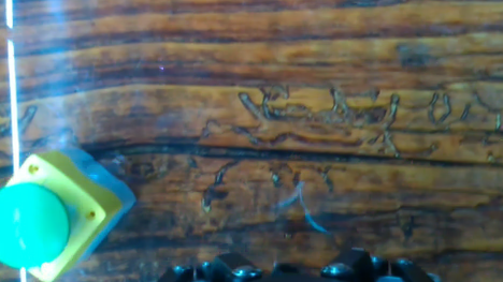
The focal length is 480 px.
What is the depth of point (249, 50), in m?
0.408
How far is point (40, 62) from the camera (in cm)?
41.4
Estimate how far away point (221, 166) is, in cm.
41.2
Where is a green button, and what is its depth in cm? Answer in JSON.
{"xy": [25, 220], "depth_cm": 32.5}
